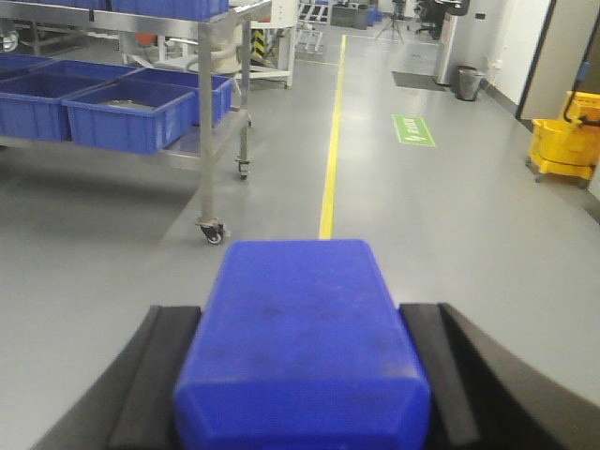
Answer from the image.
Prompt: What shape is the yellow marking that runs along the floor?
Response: A long straight line

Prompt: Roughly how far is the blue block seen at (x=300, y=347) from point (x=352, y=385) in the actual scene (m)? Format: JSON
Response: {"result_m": 0.012}

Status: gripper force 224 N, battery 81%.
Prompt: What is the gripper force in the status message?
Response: The gripper force is 224 N.

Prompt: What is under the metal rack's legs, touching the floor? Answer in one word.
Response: Wheels

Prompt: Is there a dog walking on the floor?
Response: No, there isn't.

